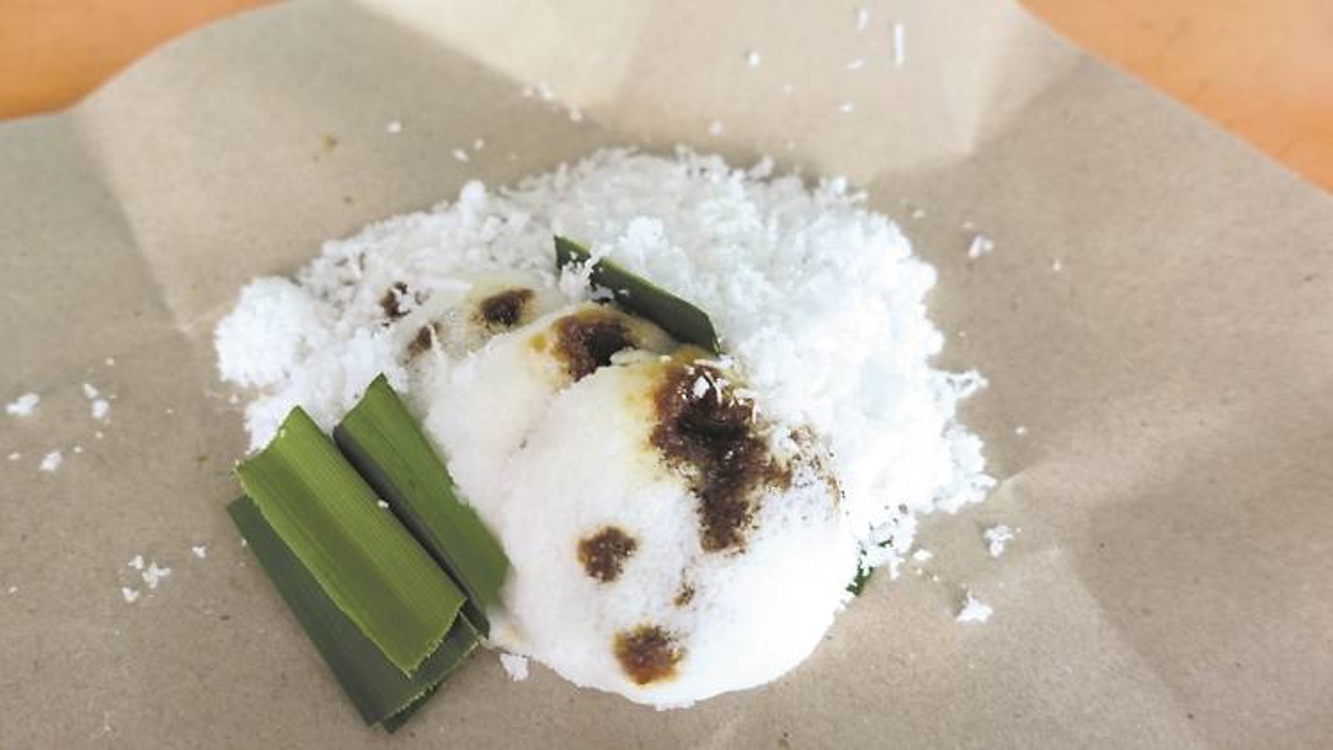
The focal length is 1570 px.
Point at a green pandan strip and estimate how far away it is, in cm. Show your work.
Pixel: (351, 544)
Edge pixels: (269, 445), (436, 647)
Size in the image = sqrt((436 - 269)^2 + (647 - 445)^2) = 262 px
True size ≈ 4.7 cm
Depth = focal length * true size / size in the image = 1570 * 4.7 / 262 = 28.2 cm
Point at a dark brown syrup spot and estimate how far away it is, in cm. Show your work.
Pixel: (713, 452)
Edge pixels: (683, 365), (743, 544)
Size in the image = sqrt((743 - 683)^2 + (544 - 365)^2) = 189 px
True size ≈ 3.2 cm
Depth = focal length * true size / size in the image = 1570 * 3.2 / 189 = 26.6 cm
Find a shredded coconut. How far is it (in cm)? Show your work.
Pixel: (697, 246)
Edge pixels: (255, 283), (980, 379)
Size in the image = sqrt((980 - 255)^2 + (379 - 283)^2) = 731 px
True size ≈ 14.5 cm
Depth = focal length * true size / size in the image = 1570 * 14.5 / 731 = 31.1 cm
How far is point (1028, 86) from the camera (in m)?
0.345
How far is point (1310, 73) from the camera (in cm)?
35.1
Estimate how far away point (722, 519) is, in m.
0.265
